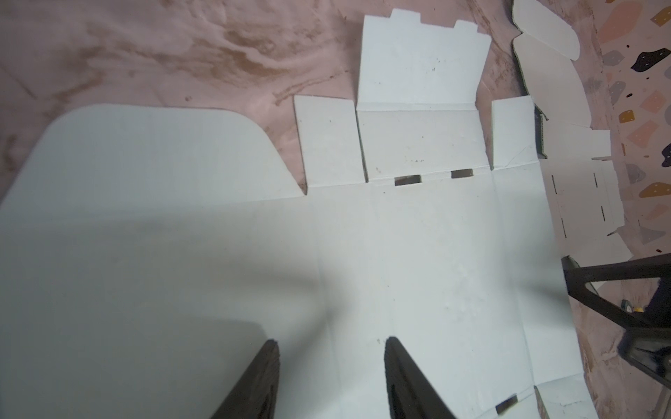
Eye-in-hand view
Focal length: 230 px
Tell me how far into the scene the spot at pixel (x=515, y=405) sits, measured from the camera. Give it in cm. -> About 15.9cm.
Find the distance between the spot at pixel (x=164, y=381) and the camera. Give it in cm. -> About 8.3cm.
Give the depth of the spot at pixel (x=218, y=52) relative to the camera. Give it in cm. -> About 10.5cm.
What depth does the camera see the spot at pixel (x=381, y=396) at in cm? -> About 12.3cm.
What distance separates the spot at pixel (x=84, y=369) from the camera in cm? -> About 7.4cm.
